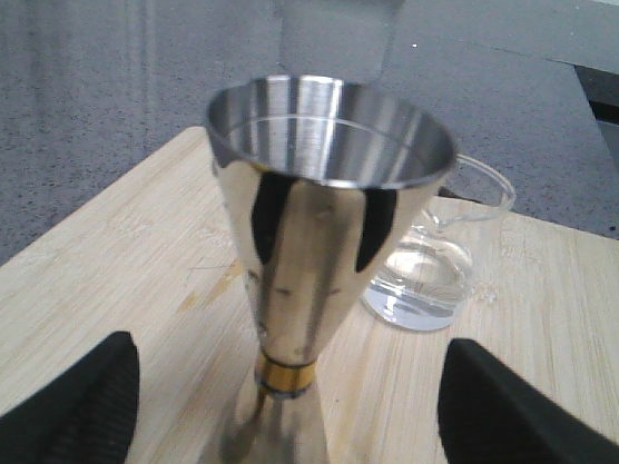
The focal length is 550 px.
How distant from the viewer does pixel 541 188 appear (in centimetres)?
39.6

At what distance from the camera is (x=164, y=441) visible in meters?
0.171

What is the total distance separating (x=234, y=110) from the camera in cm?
10.7

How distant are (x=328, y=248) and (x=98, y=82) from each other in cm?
39.6

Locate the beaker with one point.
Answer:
(428, 284)

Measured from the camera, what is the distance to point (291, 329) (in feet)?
0.376

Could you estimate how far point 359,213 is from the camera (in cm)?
8.7

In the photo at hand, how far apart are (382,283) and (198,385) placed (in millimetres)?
97

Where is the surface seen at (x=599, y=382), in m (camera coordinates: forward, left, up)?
(0.221, -0.113, -0.058)

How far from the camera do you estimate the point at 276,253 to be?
0.096 meters

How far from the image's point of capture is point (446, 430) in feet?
0.360

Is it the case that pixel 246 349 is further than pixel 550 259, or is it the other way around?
pixel 550 259

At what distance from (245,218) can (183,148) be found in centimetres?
24.1

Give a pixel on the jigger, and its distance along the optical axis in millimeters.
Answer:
(317, 227), 89 millimeters

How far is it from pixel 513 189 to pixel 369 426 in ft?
0.827

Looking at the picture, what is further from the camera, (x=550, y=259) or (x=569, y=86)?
(x=569, y=86)

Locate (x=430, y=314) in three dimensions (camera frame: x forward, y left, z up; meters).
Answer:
(0.238, -0.052, -0.035)

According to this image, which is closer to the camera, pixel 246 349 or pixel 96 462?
pixel 96 462

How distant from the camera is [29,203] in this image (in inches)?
11.22
